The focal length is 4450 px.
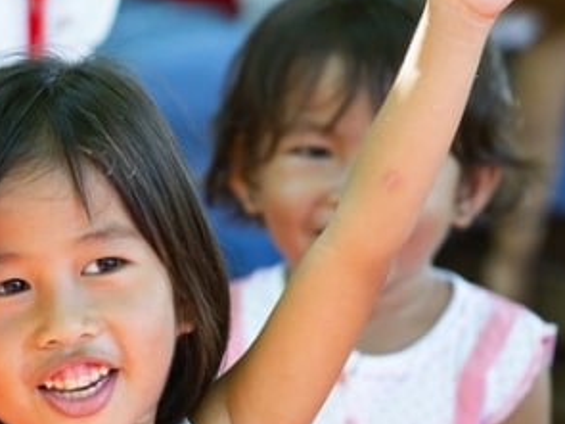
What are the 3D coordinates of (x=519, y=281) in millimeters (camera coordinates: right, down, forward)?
(409, 119, 7687)

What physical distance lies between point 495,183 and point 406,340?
0.34 meters

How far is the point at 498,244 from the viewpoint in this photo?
298 inches

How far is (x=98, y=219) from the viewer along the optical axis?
3827 millimetres

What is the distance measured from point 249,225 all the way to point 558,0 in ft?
6.12

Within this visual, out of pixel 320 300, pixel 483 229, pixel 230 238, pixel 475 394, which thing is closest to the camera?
pixel 320 300

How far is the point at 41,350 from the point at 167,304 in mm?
179

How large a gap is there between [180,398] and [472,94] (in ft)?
2.82

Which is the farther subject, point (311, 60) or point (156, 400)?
point (311, 60)

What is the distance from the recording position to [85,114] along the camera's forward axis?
3.91 m

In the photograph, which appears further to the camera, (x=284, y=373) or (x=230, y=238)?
(x=230, y=238)

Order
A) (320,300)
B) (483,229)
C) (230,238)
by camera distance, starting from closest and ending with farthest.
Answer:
1. (320,300)
2. (230,238)
3. (483,229)

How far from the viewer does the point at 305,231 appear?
4817 mm

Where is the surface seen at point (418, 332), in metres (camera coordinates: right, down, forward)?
(0.14, 0.13, 4.75)

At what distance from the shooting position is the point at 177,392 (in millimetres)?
4068

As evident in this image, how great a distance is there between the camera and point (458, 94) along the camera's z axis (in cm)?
366

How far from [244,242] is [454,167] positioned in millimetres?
1699

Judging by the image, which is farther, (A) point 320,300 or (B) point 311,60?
(B) point 311,60

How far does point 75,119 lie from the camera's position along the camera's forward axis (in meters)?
3.89

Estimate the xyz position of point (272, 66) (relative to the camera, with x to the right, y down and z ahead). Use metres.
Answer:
(-0.01, -0.16, 4.92)

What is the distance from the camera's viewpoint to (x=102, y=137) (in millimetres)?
3885

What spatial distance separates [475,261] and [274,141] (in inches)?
122

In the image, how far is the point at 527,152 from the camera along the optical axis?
7.12 metres
